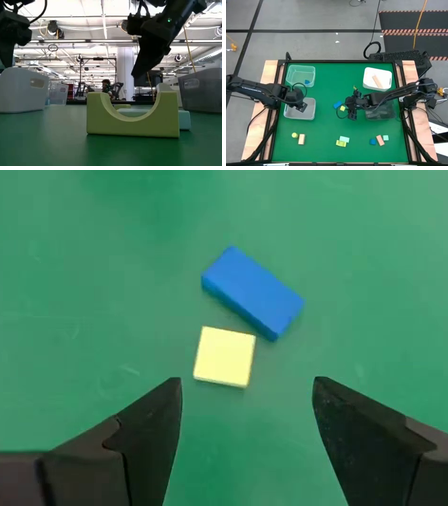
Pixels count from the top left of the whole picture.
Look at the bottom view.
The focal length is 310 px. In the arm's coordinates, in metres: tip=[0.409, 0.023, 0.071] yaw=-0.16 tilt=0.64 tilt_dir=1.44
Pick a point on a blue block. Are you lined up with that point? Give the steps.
Blue block: pixel (250, 291)
Spot straight below the gripper: (237, 403)
Error right in the image ≈ 0.008 m
Error up in the image ≈ 0.064 m
Image right, in the arm's axes = (cos(yaw), sin(yaw)) = (cos(-0.16), sin(-0.16)) = (0.987, -0.159)
Image up, in the arm's axes = (-sin(yaw), cos(yaw)) = (0.159, 0.987)
Move = error right × image right + error up × image up = 0.008 × (0.987, -0.159) + 0.064 × (0.159, 0.987) = (0.018, 0.062) m
Goal = tip + move = (0.409, 0.023) + (0.018, 0.062) = (0.427, 0.085) m
Distance to move = √(0.018² + 0.062²) = 0.065 m
Lined up (within 0.02 m)? 0.065 ≥ 0.02, so no
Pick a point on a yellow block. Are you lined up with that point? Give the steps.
Yellow block: pixel (225, 357)
Spot straight below the gripper: (237, 403)
Error right in the image ≈ -0.007 m
Error up in the image ≈ 0.024 m
Image right, in the arm's axes = (cos(yaw), sin(yaw)) = (cos(-0.16), sin(-0.16)) = (0.987, -0.159)
Image up, in the arm's axes = (-sin(yaw), cos(yaw)) = (0.159, 0.987)
Move = error right × image right + error up × image up = -0.007 × (0.987, -0.159) + 0.024 × (0.159, 0.987) = (-0.003, 0.025) m
Goal = tip + move = (0.409, 0.023) + (-0.003, 0.025) = (0.406, 0.048) m
Distance to move = √((-0.003)² + 0.025²) = 0.025 m
Lined up (within 0.02 m)? 0.025 ≥ 0.02, so no
